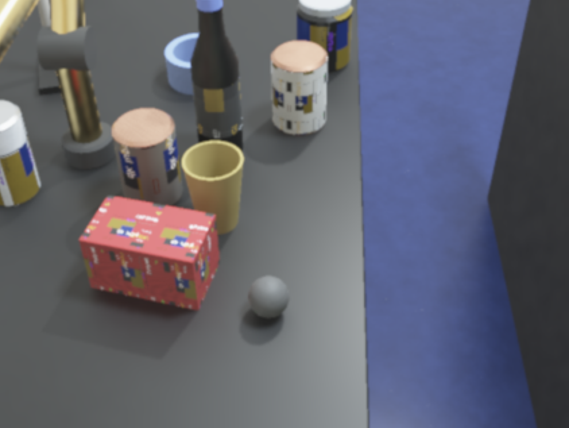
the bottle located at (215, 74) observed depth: 89.7 centimeters
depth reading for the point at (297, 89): 97.5 centimeters
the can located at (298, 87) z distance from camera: 97.2 centimeters
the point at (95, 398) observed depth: 73.2 centimeters
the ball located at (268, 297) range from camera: 77.4 centimeters
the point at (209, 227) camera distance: 79.6 centimeters
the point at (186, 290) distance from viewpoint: 79.2 centimeters
